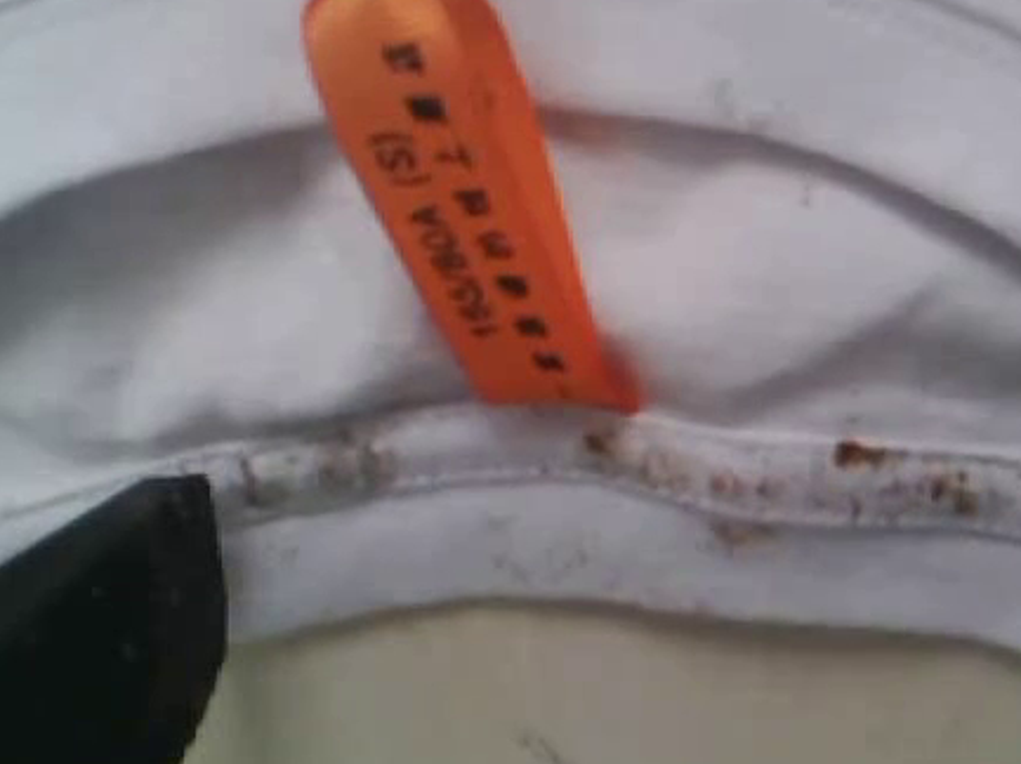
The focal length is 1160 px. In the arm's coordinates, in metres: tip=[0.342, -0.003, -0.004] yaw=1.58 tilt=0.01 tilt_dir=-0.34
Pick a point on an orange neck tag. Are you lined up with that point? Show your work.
Orange neck tag: pixel (453, 189)
Spot straight below the gripper: (688, 504)
Gap right in the picture ≈ -0.022 m
Gap up in the picture ≈ 0.040 m
Picture right, in the arm's axes = (cos(yaw), sin(yaw)) = (cos(1.58), sin(1.58)) = (-0.009, 1.000)
Picture up, in the arm's axes = (-sin(yaw), cos(yaw)) = (-1.000, -0.009)
Move = gap right · picture right + gap up · picture up = -0.022 · (-0.009, 1.000) + 0.040 · (-1.000, -0.009) = (-0.040, -0.022) m
Target = tip + move = (0.342, -0.003) + (-0.040, -0.022) = (0.302, -0.025) m
Length of the move = √((-0.040)² + (-0.022)²) = 0.046 m
Lined up (within 0.02 m)? 0.046 ≥ 0.02, so no
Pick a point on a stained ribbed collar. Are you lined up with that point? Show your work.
Stained ribbed collar: pixel (701, 494)
Spot straight below the gripper: (688, 504)
Gap right in the picture ≈ 0.002 m
Gap up in the picture ≈ 0.002 m
Picture right, in the arm's axes = (cos(yaw), sin(yaw)) = (cos(1.58), sin(1.58)) = (-0.009, 1.000)
Picture up, in the arm's axes = (-sin(yaw), cos(yaw)) = (-1.000, -0.009)
Move = gap right · picture right + gap up · picture up = 0.002 · (-0.009, 1.000) + 0.002 · (-1.000, -0.009) = (-0.002, 0.002) m
Target = tip + move = (0.342, -0.003) + (-0.002, 0.002) = (0.340, -0.001) m
Length of the move = √((-0.002)² + 0.002²) = 0.003 m
Lined up (within 0.02 m)? 0.003 < 0.02, so yes
